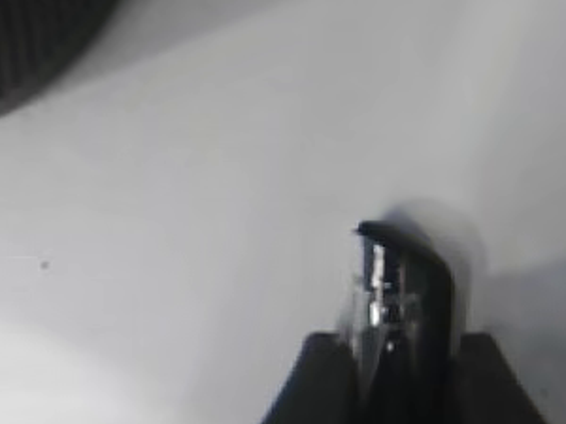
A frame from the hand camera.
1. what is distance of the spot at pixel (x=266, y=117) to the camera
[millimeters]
121 mm
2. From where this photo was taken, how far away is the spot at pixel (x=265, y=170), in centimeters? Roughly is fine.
12 cm
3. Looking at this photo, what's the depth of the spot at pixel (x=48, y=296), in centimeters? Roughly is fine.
13 cm
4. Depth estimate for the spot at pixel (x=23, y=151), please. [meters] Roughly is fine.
0.13 m
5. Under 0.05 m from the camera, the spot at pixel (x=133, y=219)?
no
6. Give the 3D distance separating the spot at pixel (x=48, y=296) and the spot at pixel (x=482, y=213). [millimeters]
59 mm
